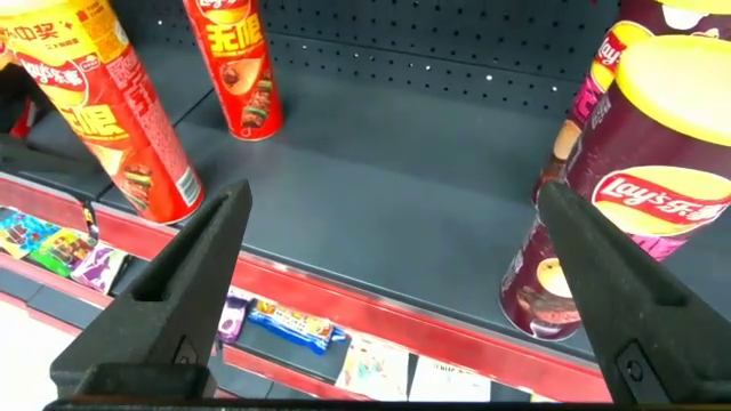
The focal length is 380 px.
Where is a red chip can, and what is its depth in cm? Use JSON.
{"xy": [64, 34], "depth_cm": 21.6}
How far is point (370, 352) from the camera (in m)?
0.659
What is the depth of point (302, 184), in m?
0.394
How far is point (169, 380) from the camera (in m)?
0.062
